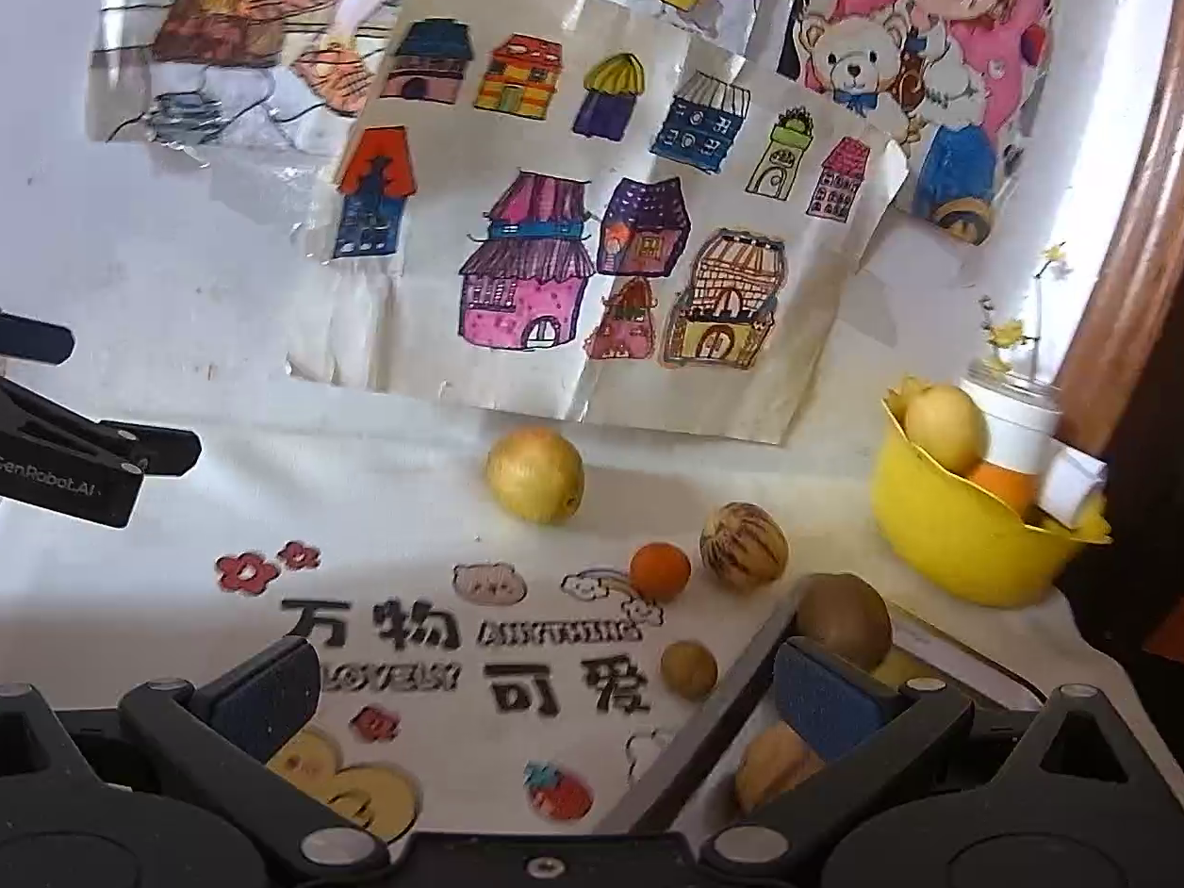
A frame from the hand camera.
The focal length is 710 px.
Q: To pass between the striped melon and the yellow fruit seen at x=535, y=472 without going around either, which side of the striped melon should the fingers skim past, right or left?
A: left
Q: If you average the pixel positions of the striped melon and the yellow fruit seen at x=535, y=472, is the result to the left or right of the striped melon?
A: left
Q: The yellow bowl seen at x=960, y=536 would fall on which page of a book spread, right or left, if the image is printed mirrored?
A: left
